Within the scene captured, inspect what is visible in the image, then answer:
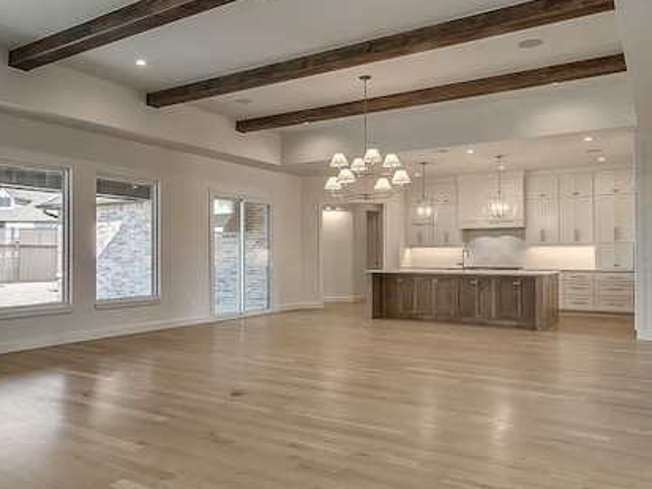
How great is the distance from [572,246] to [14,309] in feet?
32.8

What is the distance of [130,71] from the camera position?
22.0 feet

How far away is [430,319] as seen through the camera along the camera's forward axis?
9.75m

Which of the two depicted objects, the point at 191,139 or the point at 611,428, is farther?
the point at 191,139

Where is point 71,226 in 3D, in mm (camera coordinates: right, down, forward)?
(-3363, -240, 7147)

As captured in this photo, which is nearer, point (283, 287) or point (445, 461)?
point (445, 461)

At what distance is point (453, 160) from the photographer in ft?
33.6

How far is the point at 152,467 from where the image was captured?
9.44ft

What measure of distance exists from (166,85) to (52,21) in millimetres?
2237

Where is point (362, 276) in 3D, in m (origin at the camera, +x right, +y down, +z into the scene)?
(0.87, 0.81, 14.02)

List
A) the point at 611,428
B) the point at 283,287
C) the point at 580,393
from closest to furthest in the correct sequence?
the point at 611,428
the point at 580,393
the point at 283,287

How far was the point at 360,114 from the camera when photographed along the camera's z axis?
8.41 m

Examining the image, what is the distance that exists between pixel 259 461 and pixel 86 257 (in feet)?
17.2

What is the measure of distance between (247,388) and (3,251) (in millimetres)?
3835

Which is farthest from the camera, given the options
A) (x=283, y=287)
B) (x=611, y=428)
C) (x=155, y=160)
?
(x=283, y=287)

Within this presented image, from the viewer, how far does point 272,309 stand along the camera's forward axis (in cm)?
1084

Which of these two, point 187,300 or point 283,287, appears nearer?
point 187,300

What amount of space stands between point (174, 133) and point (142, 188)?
3.25 ft

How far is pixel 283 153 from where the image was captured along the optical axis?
10.3 m

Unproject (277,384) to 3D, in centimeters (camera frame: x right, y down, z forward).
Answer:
(-44, 123, 487)

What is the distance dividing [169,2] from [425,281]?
6.60 m

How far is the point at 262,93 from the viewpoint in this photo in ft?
25.4

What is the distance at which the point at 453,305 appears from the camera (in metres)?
9.55
